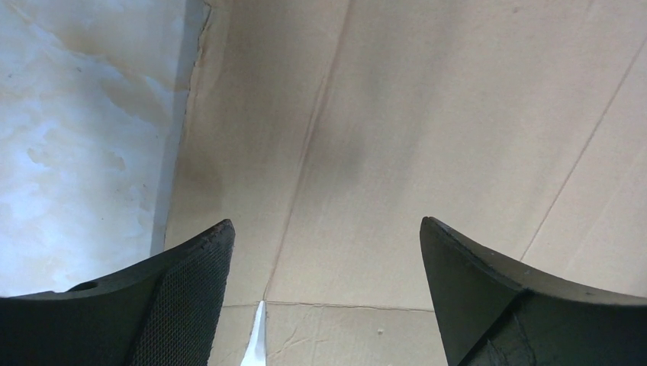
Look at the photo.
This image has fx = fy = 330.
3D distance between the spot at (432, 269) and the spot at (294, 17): 12.4 centimetres.
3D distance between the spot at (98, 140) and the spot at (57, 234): 5.3 centimetres.
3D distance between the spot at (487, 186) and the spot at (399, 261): 7.5 centimetres.
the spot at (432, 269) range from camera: 13.3 centimetres.
